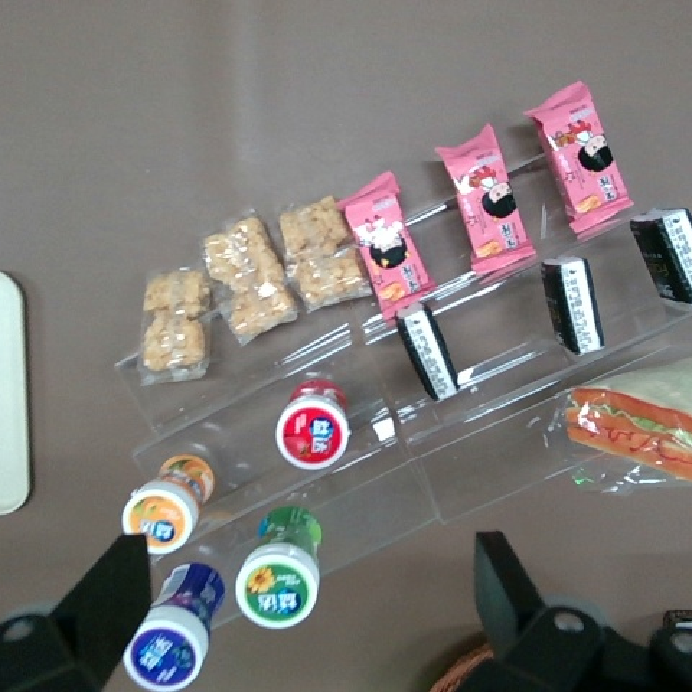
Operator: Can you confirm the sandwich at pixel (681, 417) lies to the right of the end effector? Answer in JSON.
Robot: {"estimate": true}
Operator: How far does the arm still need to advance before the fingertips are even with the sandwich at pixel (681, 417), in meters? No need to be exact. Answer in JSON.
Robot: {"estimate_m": 0.18}
